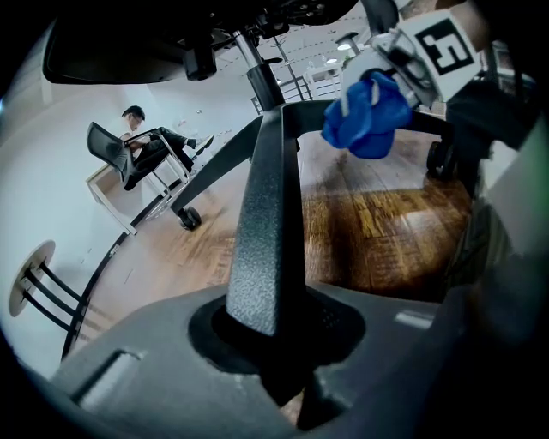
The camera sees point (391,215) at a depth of 14.7 centimetres.
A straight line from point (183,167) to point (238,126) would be 294.7 centimetres long.
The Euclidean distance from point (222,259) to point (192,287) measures 7.8 centimetres.
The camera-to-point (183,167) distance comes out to 105.5 centimetres.
